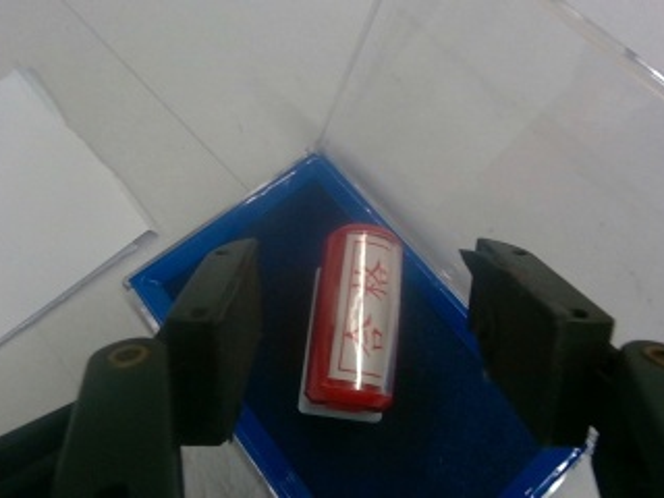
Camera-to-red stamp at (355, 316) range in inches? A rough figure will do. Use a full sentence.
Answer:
The scene depth at the red stamp at (355, 316) is 5 inches.
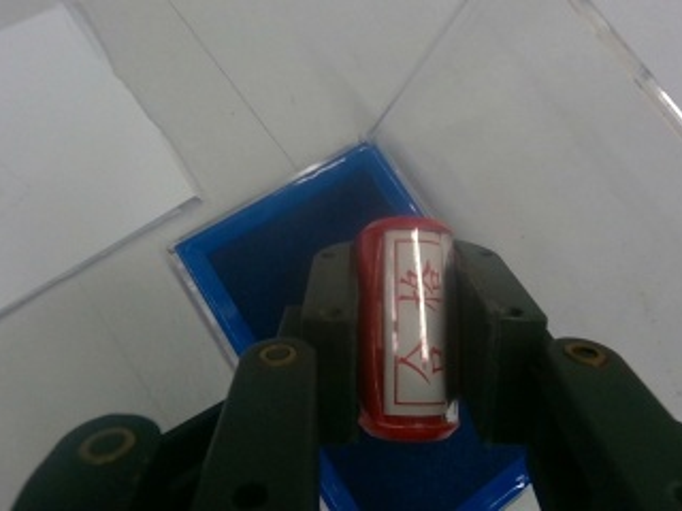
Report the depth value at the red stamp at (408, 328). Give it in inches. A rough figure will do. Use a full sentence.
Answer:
Seen from the camera, the red stamp at (408, 328) lies at a depth of 3 inches.
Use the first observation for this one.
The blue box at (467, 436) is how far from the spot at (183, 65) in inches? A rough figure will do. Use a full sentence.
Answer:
distance from the spot at (183, 65) to the blue box at (467, 436) is roughly 7 inches
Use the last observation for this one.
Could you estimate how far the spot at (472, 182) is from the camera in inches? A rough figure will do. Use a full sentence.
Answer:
The estimated depth of the spot at (472, 182) from the camera is 8 inches.
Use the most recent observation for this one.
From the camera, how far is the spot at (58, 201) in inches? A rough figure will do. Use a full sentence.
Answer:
The distance between the lens and the spot at (58, 201) is 7 inches.
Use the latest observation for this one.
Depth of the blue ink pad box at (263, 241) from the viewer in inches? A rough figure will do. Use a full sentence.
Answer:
The blue ink pad box at (263, 241) is at a depth of 7 inches.
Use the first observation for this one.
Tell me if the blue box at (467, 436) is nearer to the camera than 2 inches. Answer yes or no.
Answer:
No.
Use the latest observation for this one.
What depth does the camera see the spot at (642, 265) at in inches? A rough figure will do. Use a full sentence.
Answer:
The distance between the camera and the spot at (642, 265) comes out to 7 inches.
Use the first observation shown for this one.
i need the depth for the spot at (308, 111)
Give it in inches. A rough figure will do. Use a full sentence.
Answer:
The distance between the camera and the spot at (308, 111) comes out to 8 inches.
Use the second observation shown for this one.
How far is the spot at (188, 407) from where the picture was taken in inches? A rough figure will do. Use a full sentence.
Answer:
The spot at (188, 407) lies at roughly 6 inches from the camera.
